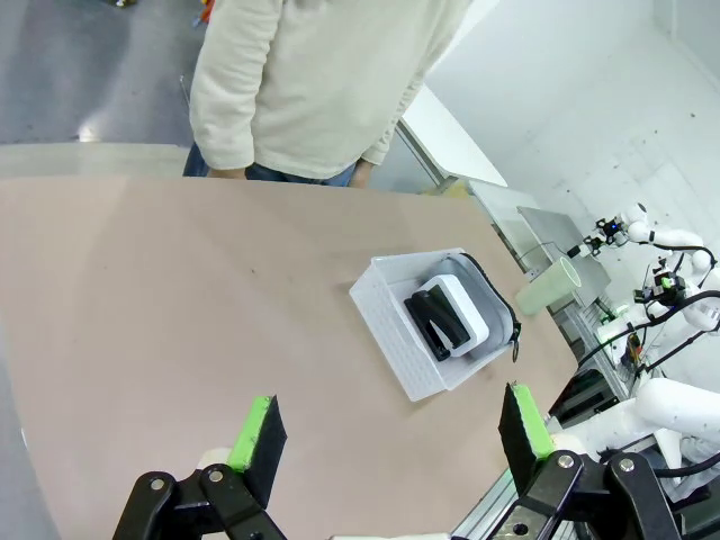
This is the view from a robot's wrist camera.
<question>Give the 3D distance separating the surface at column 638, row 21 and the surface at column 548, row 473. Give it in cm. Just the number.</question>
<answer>329.2</answer>
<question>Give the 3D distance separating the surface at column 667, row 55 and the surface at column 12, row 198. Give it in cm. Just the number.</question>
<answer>348.1</answer>
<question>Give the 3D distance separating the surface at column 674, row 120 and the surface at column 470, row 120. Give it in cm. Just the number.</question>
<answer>159.5</answer>
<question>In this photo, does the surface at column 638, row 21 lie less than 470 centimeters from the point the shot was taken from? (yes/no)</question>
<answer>yes</answer>
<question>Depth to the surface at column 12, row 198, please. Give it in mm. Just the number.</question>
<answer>345</answer>
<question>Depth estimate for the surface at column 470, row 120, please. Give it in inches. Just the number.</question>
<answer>101.6</answer>
